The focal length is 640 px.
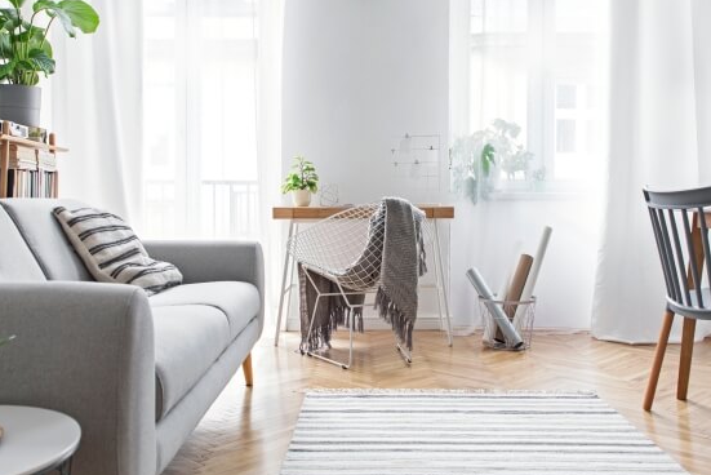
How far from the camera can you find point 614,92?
3768 mm

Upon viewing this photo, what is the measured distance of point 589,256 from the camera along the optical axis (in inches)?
158

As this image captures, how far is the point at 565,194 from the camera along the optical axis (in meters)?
3.98

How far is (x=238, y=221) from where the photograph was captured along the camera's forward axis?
3.96 metres

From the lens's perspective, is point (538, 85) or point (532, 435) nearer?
point (532, 435)

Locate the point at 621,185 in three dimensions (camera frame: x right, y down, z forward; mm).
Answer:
(1578, -310, 3777)

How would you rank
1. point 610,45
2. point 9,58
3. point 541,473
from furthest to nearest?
point 610,45
point 9,58
point 541,473

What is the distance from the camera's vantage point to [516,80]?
3935 millimetres

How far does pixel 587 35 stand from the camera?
3984 millimetres

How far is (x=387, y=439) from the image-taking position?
204 centimetres

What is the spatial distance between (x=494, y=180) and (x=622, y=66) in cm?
99

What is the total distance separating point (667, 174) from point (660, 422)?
6.59 feet

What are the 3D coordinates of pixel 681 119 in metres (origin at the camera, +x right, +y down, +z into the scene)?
(1.94, -0.70, 3.78)

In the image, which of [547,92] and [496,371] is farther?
[547,92]

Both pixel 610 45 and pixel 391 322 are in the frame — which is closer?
pixel 391 322

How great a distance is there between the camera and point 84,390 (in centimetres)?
115

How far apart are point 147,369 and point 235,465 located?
2.64 feet

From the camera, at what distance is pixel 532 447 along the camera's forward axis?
77.8 inches

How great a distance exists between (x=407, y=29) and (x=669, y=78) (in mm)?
1588

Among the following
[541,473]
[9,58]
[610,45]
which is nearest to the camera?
[541,473]

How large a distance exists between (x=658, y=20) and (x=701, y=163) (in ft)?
2.91

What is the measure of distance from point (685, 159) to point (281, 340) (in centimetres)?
261

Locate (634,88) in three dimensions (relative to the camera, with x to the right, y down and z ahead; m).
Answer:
(1.65, -0.88, 3.77)
